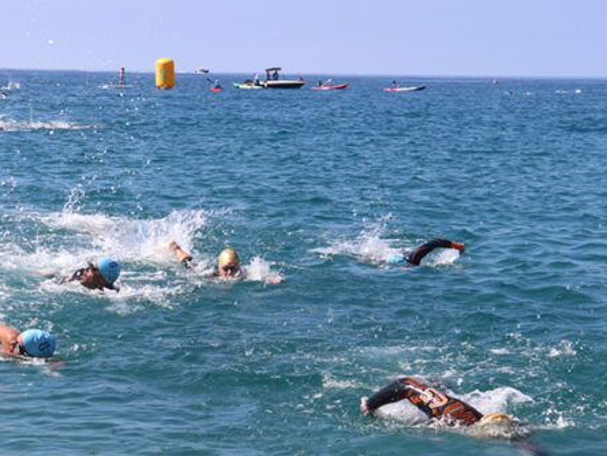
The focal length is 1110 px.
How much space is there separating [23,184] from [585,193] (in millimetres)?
18541

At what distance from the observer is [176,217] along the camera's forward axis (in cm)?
2676

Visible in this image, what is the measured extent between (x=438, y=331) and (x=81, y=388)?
6.15 m

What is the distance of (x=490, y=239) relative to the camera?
2670 cm

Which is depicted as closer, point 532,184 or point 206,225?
point 206,225

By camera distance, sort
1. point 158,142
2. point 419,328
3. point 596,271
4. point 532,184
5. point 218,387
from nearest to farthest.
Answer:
point 218,387, point 419,328, point 596,271, point 532,184, point 158,142

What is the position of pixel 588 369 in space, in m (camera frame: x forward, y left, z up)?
(15.51, -3.77, -1.89)

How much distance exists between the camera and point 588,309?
759 inches

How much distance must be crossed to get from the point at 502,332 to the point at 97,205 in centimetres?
1502

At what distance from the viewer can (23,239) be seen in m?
23.2

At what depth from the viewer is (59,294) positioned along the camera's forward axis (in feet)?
58.1

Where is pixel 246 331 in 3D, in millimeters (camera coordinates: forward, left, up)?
(16302, 841, -1508)

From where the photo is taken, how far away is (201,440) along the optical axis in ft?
38.0

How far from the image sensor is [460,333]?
17.0 meters

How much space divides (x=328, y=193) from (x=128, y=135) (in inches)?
1140

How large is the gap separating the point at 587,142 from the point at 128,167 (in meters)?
34.5

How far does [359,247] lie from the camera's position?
23993mm

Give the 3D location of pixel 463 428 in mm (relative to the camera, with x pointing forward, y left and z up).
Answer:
(12428, -1714, -2177)

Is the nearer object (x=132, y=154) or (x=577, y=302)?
(x=577, y=302)

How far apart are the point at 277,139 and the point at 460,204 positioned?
94.3 ft

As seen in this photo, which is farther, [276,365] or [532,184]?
[532,184]

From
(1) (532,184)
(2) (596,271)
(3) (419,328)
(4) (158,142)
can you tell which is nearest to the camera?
(3) (419,328)

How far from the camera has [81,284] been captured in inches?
711
